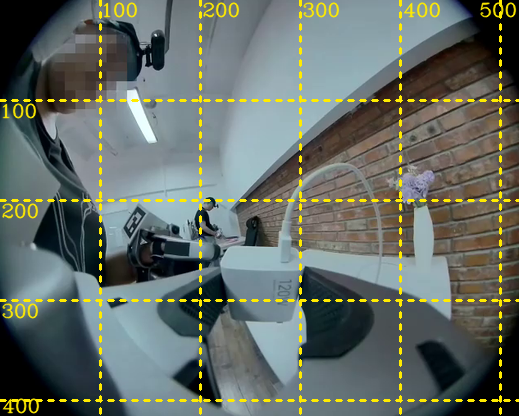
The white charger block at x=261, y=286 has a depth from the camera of 0.077m.
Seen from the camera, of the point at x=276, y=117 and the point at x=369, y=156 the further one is the point at x=276, y=117.
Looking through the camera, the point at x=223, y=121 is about 2.242m away.
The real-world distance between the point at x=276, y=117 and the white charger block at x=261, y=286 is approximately 0.985m.
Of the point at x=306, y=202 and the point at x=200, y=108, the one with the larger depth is the point at x=200, y=108.
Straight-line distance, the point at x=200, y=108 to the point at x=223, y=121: 0.539m.
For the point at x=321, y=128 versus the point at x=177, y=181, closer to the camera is the point at x=321, y=128.
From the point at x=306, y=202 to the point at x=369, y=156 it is 0.501m.
